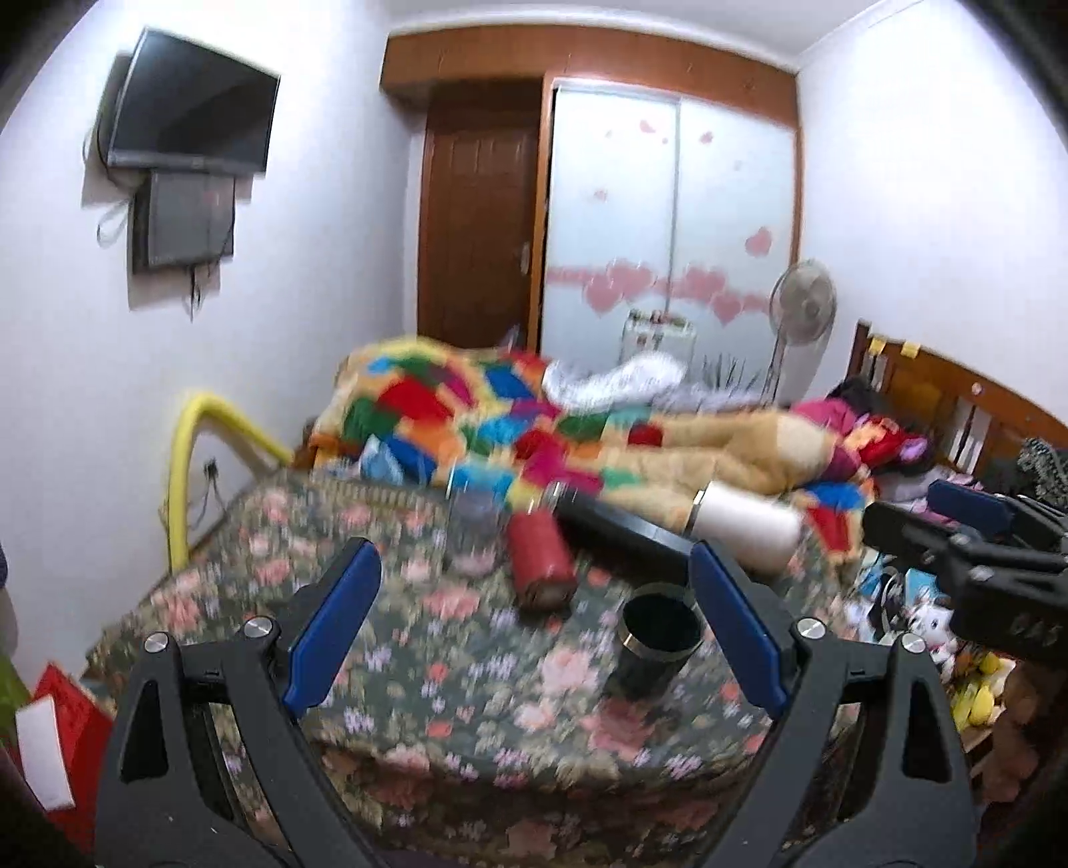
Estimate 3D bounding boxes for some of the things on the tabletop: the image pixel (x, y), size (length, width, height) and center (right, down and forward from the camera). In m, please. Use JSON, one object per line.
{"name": "red cylindrical bottle", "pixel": [544, 578], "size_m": [0.096, 0.055, 0.060], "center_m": [0.003, 0.138, 0.409]}

